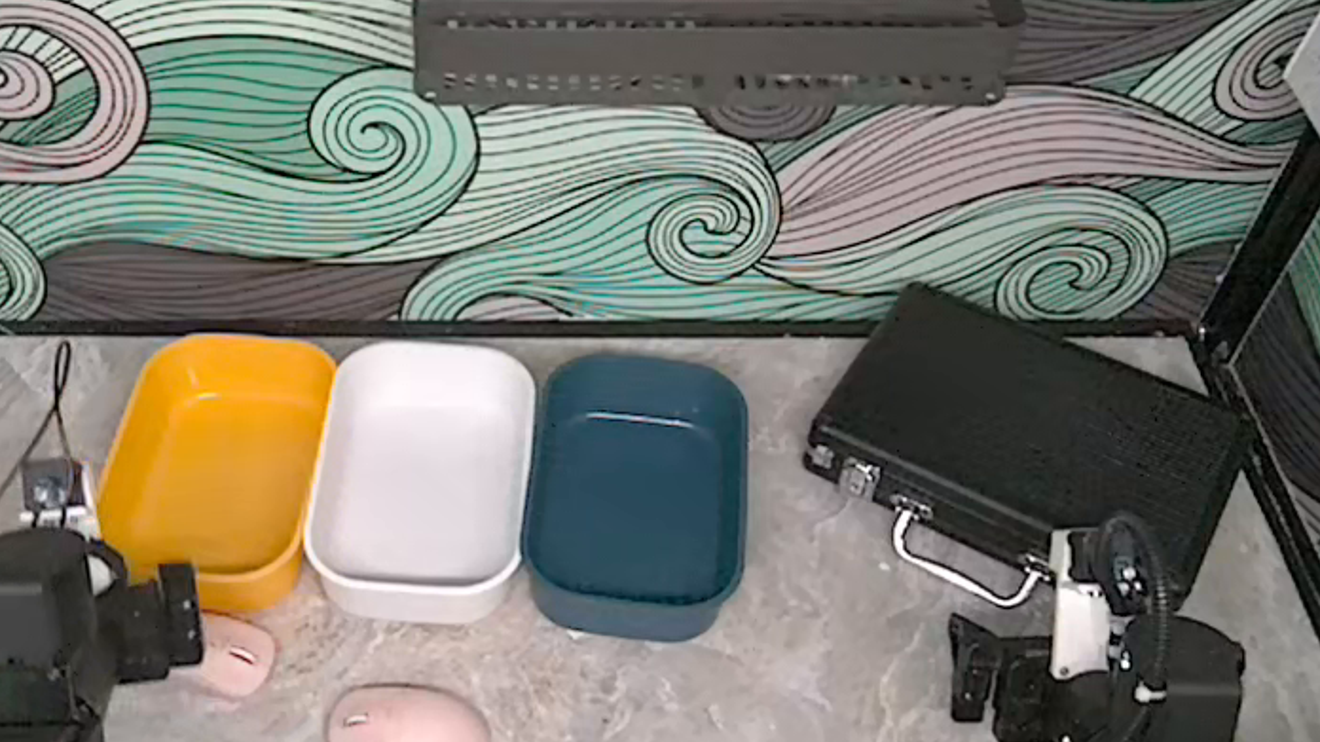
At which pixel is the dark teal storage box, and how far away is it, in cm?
(638, 467), 112.9 cm
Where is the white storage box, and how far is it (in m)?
(418, 515), 1.107 m
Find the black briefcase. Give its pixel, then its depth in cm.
(994, 439), 107.5 cm
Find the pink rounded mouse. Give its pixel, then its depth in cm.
(420, 735), 96.0 cm
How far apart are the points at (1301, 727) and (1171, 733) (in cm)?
33.7
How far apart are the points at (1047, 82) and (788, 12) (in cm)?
25.5
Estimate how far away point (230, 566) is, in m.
1.007
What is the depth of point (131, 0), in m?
1.042
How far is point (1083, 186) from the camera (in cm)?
118.1
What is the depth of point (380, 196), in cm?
117.9
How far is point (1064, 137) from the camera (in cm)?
112.6
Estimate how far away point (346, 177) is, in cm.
116.9
